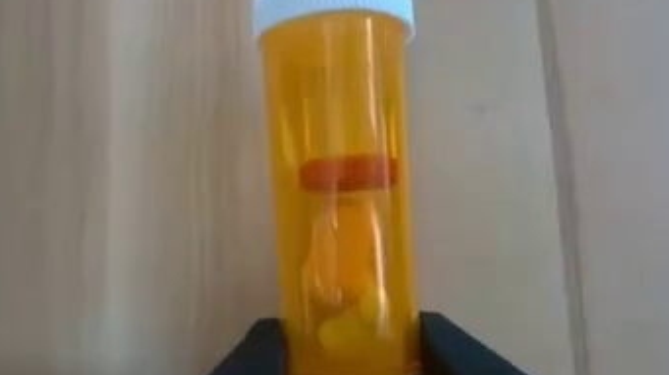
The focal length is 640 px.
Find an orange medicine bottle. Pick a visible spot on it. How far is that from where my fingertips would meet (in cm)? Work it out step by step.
Where the fingertips would meet: pixel (342, 349), depth ~ 11.0 cm
Orange medicine bottle: pixel (346, 195), depth ~ 9.6 cm
Ahead = object depth - fingertip depth = 9.6 - 11.0 = -1.4 cm
Right of the fingertips ~ -0.1 cm
Down from the fingertips ~ -2.5 cm
Total distance = sqrt(ahead**2 + right**2 + down**2) = sqrt((-1.4)**2 + (-0.1)**2 + (-2.5)**2) = 2.9 cm
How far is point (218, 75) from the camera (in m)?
0.124
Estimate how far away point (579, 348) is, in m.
0.118
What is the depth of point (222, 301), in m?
0.117
